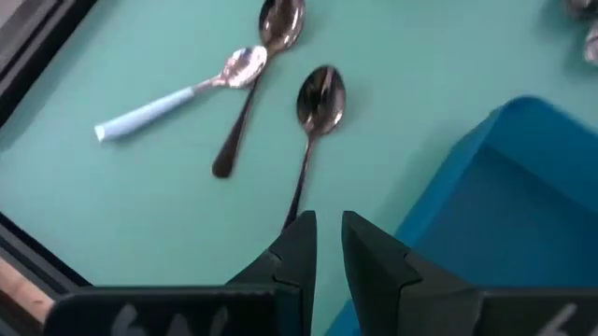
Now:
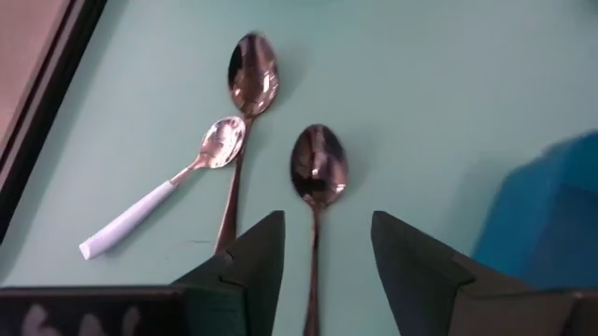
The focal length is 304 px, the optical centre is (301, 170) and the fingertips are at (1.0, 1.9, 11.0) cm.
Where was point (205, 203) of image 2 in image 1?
[217, 114]
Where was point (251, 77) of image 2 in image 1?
[284, 12]
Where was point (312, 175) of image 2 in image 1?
[317, 105]
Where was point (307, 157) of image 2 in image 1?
[315, 90]
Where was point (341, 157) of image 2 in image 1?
[343, 95]
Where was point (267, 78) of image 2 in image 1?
[297, 17]
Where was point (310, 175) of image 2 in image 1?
[315, 105]
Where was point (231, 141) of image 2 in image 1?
[252, 67]
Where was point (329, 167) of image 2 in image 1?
[331, 101]
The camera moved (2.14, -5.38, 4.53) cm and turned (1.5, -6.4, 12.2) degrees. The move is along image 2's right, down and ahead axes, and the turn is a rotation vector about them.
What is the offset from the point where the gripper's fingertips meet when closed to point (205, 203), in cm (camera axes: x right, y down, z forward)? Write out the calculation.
Match in image 1: (217, 114)
Lens distortion: small
Without the rotation = (217, 114) rotated by (-1.5, 6.4, -12.2) degrees = (244, 138)
Shift in y = 138 - 203 = -65 px
Pixels from centre = 138 - 170 = -32 px
Depth = (focal length · move down - pixels from centre · move ahead) / shift = (304 · (-5.38) - (-32) · 4.53) / (-65) = (-1635.52 - (-144.96)) / (-65) = -1490.56 / (-65) = 22.9 cm
Right of the camera = (x - centre x) · depth / focal length = (205 - 301) · 22.9 / 304 = -7.2 cm
Down from the camera = (y - centre y) · depth / focal length = (203 - 170) · 22.9 / 304 = 2.5 cm
From the fingertips = (right, down, depth) - fingertips = (-7.2, 2.5, 22.9) - (1.0, 1.9, 11.0) = (-8.2, 0.6, 11.9) cm
Between the fingers? no
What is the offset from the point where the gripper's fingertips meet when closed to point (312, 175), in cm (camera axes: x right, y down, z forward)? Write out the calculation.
Match in image 1: (317, 105)
Lens distortion: small
Without the rotation = (317, 105) rotated by (-1.5, 6.4, -12.2) degrees = (338, 107)
Shift in y = 107 - 175 = -68 px
Pixels from centre = 107 - 170 = -63 px
Depth = (focal length · move down - pixels from centre · move ahead) / shift = (304 · (-5.38) - (-63) · 4.53) / (-68) = (-1635.52 - (-285.39)) / (-68) = -1350.13 / (-68) = 19.9 cm
Right of the camera = (x - centre x) · depth / focal length = (312 - 301) · 19.9 / 304 = 0.7 cm
Down from the camera = (y - centre y) · depth / focal length = (175 - 170) · 19.9 / 304 = 0.3 cm
From the fingertips = (right, down, depth) - fingertips = (0.7, 0.3, 19.9) - (1.0, 1.9, 11.0) = (-0.3, -1.6, 8.9) cm
Between the fingers? no
